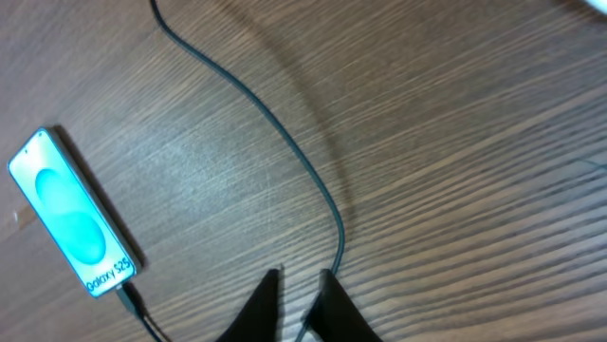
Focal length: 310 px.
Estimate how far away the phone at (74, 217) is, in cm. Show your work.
Real span ≈ 14.4 cm
Opposite edges: (26, 143), (118, 285)
Apparent span = √((118 − 26)² + (285 − 143)²) = 169 px
Depth = focal length × real span ÷ apparent span = 310 × 14.4 ÷ 169 = 26.4 cm
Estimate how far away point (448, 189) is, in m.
0.18
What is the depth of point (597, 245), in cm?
16.8
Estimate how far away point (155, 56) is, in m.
0.22
